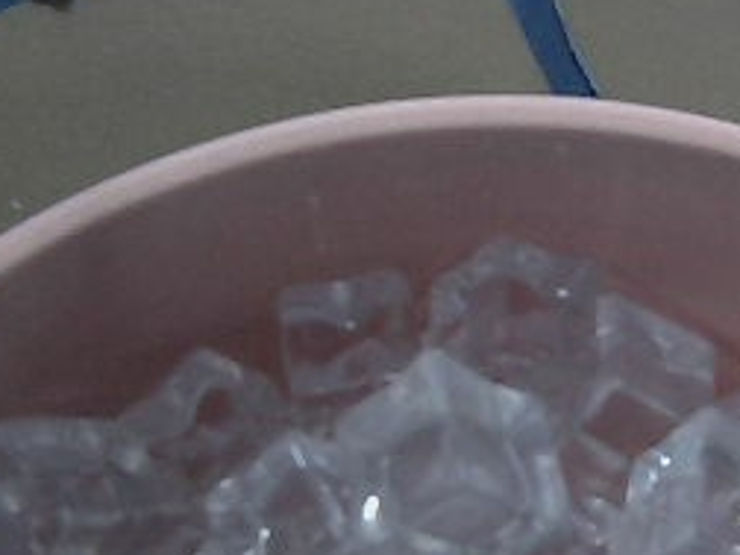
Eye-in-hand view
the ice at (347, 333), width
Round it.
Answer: 2 centimetres.
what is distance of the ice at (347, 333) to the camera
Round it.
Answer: 19 centimetres.
